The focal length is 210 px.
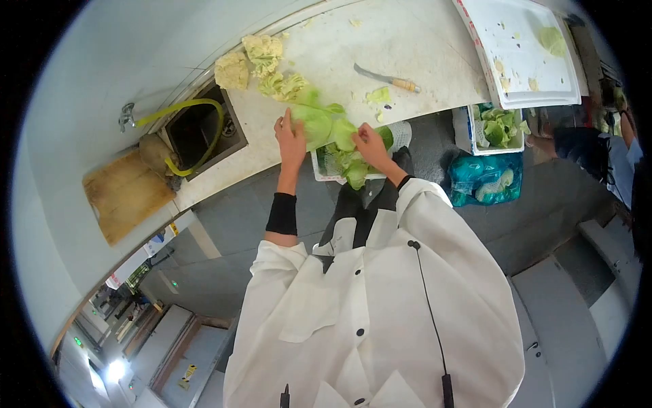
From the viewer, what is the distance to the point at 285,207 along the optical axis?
0.451m

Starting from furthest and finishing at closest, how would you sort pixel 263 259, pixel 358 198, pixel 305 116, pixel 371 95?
pixel 358 198
pixel 371 95
pixel 305 116
pixel 263 259

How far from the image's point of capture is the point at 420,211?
38.3 cm

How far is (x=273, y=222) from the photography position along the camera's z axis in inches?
17.59

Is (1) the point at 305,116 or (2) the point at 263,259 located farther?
(1) the point at 305,116

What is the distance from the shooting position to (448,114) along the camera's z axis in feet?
3.709

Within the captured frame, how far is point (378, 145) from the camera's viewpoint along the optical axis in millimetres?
492

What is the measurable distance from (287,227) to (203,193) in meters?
0.579

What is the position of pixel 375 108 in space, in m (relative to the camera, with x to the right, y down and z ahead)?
(0.134, -0.301, 0.560)

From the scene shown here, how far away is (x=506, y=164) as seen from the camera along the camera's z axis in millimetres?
1073

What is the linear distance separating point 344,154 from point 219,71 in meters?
0.726

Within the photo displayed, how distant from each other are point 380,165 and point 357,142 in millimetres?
90

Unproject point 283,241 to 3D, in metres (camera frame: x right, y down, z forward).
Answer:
(-0.096, 0.065, 0.419)

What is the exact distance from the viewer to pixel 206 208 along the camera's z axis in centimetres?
169.4

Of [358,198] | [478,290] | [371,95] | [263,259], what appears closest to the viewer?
[478,290]

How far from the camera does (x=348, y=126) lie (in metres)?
0.519

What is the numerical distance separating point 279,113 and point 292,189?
300 millimetres

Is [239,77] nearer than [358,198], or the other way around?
[239,77]

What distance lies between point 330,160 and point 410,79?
69.0 centimetres

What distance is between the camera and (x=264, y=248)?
0.383m

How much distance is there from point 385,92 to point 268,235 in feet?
1.652

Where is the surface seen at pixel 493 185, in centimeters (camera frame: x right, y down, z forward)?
(119.9, -17.5, 117.5)

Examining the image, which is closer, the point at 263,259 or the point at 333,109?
the point at 263,259
